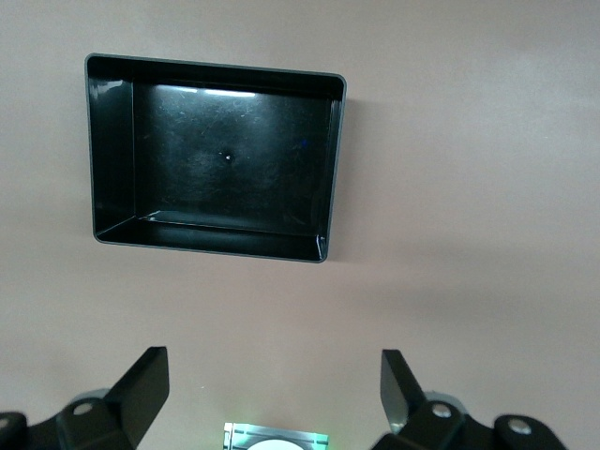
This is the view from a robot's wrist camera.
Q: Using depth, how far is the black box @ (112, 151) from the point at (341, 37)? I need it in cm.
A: 36.3 cm
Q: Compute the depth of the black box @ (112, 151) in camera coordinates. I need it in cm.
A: 51.0 cm
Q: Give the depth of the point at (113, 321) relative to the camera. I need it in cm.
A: 62.6 cm
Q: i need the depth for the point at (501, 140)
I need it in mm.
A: 543 mm
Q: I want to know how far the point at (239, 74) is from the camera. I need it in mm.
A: 469 mm
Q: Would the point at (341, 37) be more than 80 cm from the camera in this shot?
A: no
